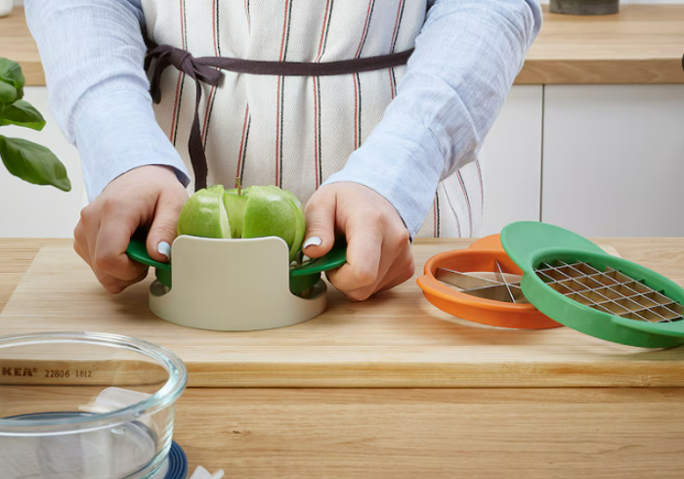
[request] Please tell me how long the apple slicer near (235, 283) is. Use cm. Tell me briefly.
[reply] Somewhere around 12.7 centimeters.
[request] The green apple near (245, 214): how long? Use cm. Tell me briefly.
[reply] around 7.8 centimeters
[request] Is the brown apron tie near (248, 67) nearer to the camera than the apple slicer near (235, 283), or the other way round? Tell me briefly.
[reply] Looks like the apple slicer.
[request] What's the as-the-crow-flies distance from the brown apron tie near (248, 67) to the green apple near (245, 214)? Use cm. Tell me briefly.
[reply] Roughly 25.9 centimeters in a straight line.
